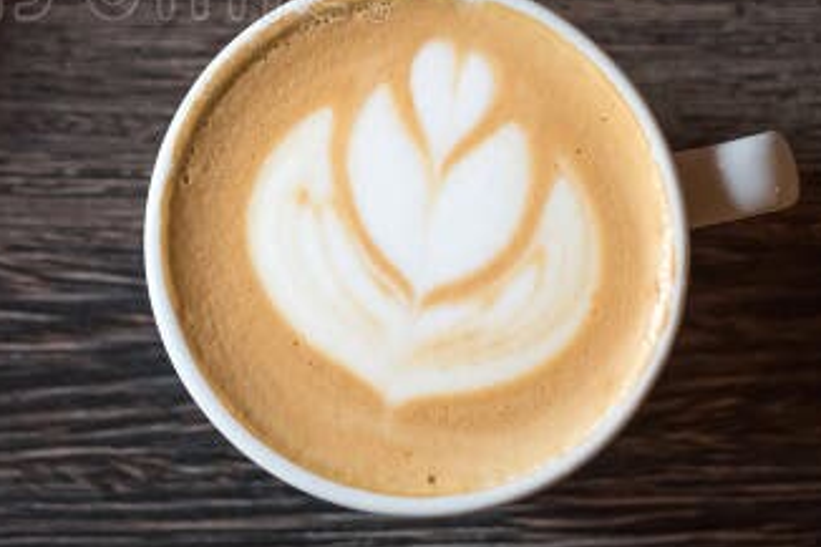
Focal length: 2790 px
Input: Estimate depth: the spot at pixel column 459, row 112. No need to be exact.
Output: The picture puts the spot at pixel column 459, row 112 at a depth of 498 millimetres.
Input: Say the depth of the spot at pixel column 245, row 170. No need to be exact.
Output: From the look of it, the spot at pixel column 245, row 170 is 503 millimetres from the camera.
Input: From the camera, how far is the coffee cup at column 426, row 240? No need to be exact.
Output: The z-distance from the camera to the coffee cup at column 426, row 240 is 494 millimetres.
